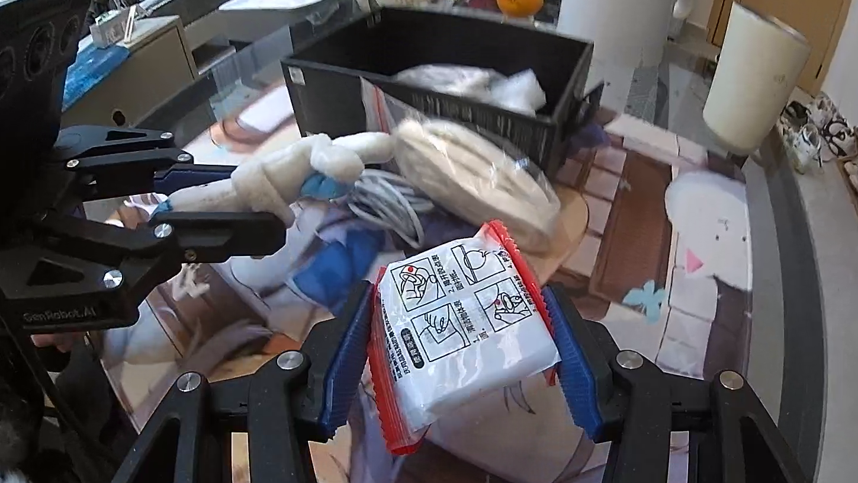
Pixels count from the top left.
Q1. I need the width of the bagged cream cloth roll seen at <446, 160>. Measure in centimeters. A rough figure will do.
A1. about 4 cm

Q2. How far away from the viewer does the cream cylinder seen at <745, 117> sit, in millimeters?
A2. about 239 mm

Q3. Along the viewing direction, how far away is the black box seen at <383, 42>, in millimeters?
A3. about 289 mm

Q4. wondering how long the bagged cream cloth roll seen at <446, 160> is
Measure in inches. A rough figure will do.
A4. about 3 in

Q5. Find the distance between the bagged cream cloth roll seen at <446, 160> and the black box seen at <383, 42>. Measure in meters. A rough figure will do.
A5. about 0.19 m

